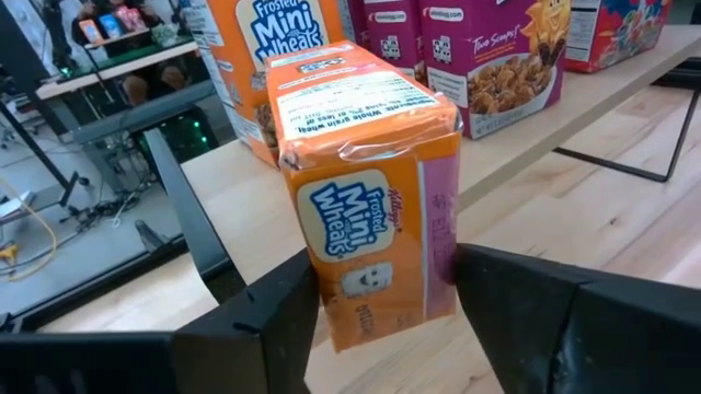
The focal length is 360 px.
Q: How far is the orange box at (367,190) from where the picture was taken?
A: ~0.076 metres
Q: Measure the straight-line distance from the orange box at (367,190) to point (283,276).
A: ~0.028 metres
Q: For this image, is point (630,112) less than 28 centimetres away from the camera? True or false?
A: False
